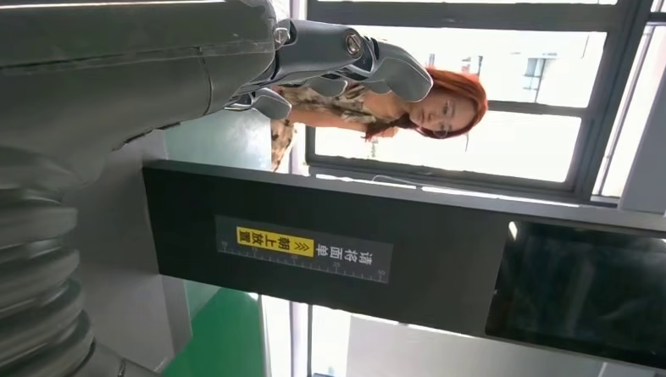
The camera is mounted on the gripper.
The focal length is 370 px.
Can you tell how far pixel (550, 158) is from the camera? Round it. Roughly 292 centimetres.
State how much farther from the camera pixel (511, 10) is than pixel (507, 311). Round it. Roughly 234 centimetres.
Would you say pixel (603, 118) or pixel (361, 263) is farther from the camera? Pixel (603, 118).
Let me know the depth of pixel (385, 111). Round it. Roughly 130 centimetres.
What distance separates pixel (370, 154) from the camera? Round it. Roughly 344 centimetres.
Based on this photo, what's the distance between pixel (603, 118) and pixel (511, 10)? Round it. Roughly 104 centimetres.
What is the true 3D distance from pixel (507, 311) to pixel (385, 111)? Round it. Roughly 100 centimetres.
